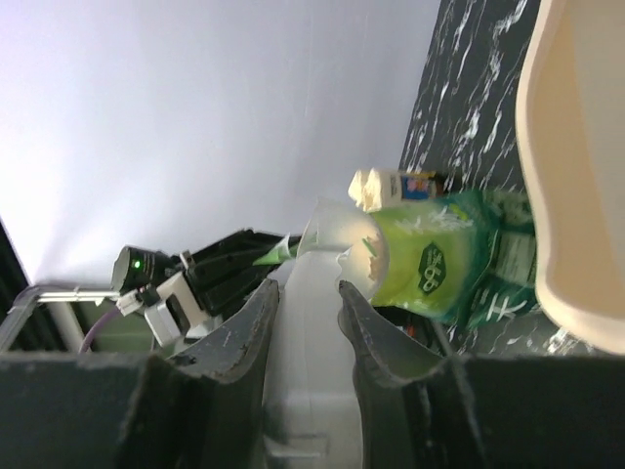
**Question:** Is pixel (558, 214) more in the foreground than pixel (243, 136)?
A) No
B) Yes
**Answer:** B)

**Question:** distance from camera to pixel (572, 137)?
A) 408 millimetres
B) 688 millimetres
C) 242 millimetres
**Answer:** C)

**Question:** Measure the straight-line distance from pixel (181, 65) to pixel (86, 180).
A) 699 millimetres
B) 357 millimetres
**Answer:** B)

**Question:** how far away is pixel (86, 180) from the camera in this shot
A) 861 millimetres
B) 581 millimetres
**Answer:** A)

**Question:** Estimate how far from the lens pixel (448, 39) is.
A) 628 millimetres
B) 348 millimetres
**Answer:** A)

